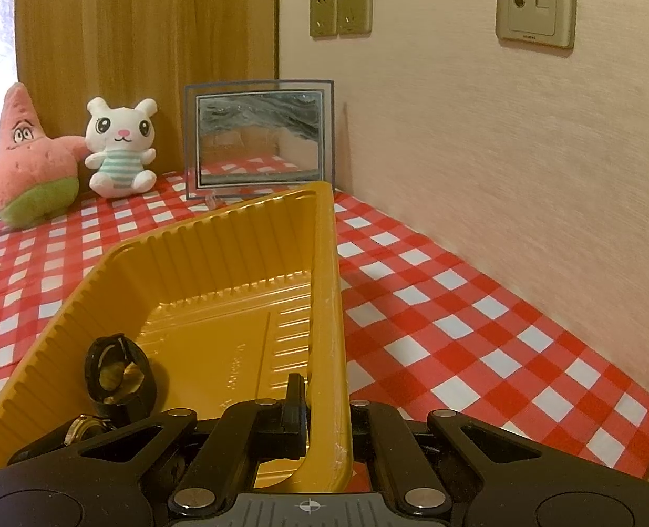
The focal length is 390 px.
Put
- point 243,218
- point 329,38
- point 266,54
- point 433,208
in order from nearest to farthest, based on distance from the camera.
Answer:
point 243,218, point 433,208, point 329,38, point 266,54

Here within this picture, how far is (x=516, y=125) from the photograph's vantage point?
326 millimetres

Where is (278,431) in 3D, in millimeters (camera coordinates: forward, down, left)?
(89, 41, 11)

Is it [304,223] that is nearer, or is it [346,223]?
[304,223]

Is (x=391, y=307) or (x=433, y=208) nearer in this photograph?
(x=391, y=307)

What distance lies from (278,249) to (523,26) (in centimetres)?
30.2

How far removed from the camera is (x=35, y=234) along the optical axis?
492mm

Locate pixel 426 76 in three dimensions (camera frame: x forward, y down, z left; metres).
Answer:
(0.412, -0.219, -0.120)

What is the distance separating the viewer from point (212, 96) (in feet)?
1.71

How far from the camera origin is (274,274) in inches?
12.03

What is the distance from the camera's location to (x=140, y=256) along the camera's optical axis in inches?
11.73

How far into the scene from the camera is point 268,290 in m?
0.30

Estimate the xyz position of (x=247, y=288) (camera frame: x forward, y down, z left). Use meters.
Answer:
(0.305, 0.020, 0.061)

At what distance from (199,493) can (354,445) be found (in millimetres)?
48

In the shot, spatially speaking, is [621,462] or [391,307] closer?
[621,462]

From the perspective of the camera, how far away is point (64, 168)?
1.716 ft

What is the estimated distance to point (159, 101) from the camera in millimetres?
643

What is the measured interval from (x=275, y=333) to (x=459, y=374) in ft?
0.46

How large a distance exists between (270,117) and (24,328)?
42.1cm

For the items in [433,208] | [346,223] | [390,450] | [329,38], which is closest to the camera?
[390,450]

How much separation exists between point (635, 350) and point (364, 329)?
0.25 metres

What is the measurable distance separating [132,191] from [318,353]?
582 millimetres

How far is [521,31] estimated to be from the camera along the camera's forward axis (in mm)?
283
